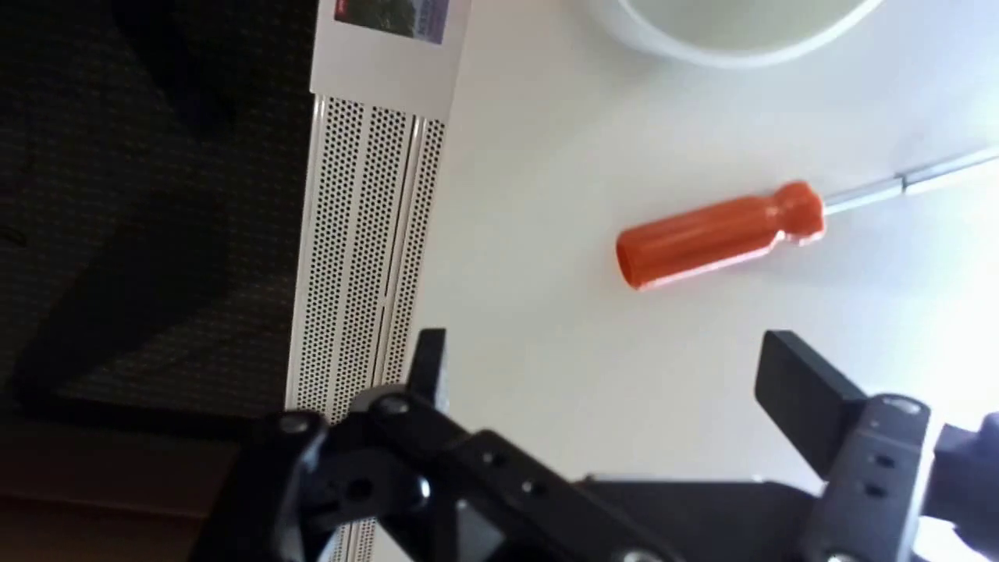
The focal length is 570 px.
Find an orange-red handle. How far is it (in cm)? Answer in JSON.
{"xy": [727, 232], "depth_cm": 24.6}
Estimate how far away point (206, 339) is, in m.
1.158
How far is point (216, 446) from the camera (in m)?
1.127
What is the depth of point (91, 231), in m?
1.071
